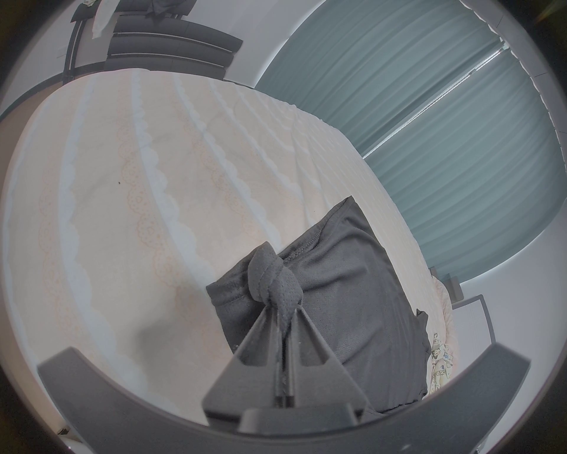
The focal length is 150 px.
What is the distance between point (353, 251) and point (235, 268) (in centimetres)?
18.3

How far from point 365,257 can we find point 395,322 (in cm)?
14.7

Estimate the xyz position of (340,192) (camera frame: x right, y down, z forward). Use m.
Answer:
(0.128, -0.076, 0.326)

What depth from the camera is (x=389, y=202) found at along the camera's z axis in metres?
0.821

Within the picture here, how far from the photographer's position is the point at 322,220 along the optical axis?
0.215 metres

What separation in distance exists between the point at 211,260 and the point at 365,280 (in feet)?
0.707

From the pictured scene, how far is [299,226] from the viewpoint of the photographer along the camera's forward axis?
181mm

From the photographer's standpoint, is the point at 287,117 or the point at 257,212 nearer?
the point at 257,212

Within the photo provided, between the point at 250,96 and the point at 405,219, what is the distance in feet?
5.281

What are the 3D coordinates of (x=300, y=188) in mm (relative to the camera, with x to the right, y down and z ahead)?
(27, -57, 225)

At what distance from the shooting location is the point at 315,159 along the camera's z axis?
0.337 metres

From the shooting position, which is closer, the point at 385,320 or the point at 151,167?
the point at 151,167

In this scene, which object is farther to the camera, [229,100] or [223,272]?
[229,100]

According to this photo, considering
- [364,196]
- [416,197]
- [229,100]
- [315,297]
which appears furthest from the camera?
[416,197]

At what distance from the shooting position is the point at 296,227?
0.583ft

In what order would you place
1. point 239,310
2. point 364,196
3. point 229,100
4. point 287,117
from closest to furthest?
1. point 239,310
2. point 229,100
3. point 287,117
4. point 364,196

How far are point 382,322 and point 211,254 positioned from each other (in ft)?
0.849

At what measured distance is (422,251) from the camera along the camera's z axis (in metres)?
1.246

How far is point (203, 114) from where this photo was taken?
0.179 metres

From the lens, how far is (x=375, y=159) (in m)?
1.216

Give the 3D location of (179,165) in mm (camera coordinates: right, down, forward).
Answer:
(-98, -58, 123)

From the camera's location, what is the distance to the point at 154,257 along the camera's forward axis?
8.1 cm

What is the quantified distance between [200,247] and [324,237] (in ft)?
0.465
